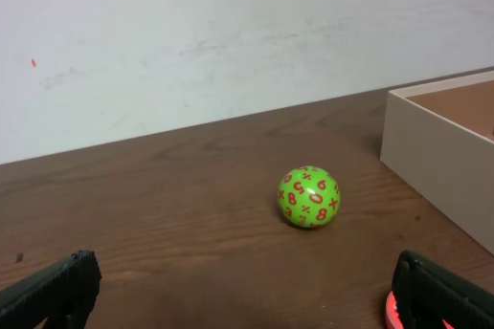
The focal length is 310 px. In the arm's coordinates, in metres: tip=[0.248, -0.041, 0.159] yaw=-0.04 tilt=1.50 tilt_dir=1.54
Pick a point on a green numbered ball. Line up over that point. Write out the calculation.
Green numbered ball: at (309, 197)
Spot straight below the gripper: below the image
Error right in the image ≈ 0.056 m
Error up in the image ≈ 0.183 m
Image right, in the arm's axes = (cos(yaw), sin(yaw)) = (cos(-0.04), sin(-0.04)) = (0.999, -0.040)
Image up, in the arm's axes = (-sin(yaw), cos(yaw)) = (0.040, 0.999)
Move = error right · image right + error up · image up = 0.056 · (0.999, -0.040) + 0.183 · (0.040, 0.999) = (0.063, 0.181) m
Target = tip + move = (0.248, -0.041) + (0.063, 0.181) = (0.311, 0.140) m
Distance to move = √(0.063² + 0.181²) = 0.192 m
Lined up already (within 0.02 m)? 0.192 ≥ 0.02, so no
